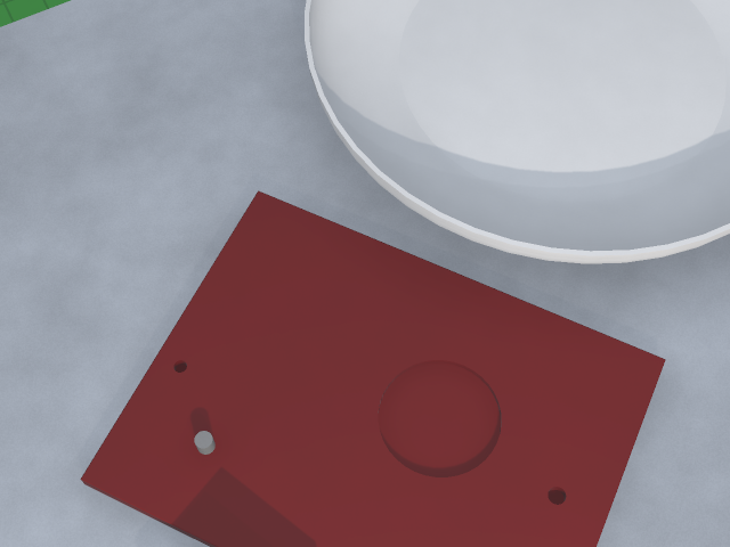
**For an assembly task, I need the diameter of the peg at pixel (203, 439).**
0.8 centimeters

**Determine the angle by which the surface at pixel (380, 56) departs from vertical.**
74°

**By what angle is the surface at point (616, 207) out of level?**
16°

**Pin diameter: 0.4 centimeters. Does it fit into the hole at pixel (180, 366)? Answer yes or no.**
Yes

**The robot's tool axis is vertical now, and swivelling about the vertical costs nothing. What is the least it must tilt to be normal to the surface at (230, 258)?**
0°

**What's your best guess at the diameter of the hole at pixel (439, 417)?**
5.5 centimeters

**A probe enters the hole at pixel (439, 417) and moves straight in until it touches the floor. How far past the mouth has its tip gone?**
0.3 centimeters

